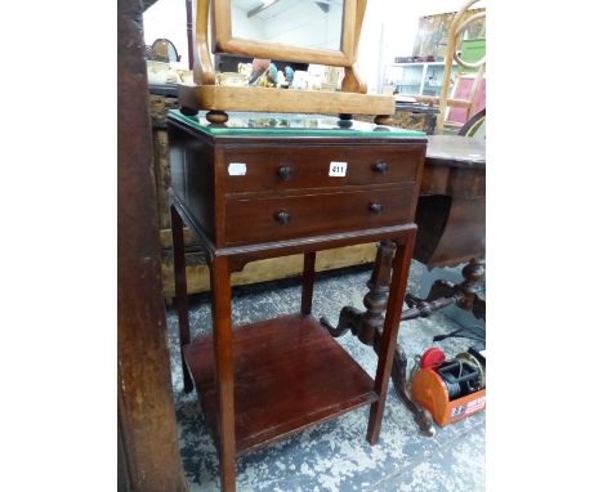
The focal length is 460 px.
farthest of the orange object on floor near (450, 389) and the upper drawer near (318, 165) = The orange object on floor
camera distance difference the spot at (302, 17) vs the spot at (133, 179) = 15.8 cm
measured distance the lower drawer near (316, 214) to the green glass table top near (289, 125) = 18.4 cm
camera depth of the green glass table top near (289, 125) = 90.6 cm
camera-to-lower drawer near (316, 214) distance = 91.1 cm
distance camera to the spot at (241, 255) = 85.9 cm
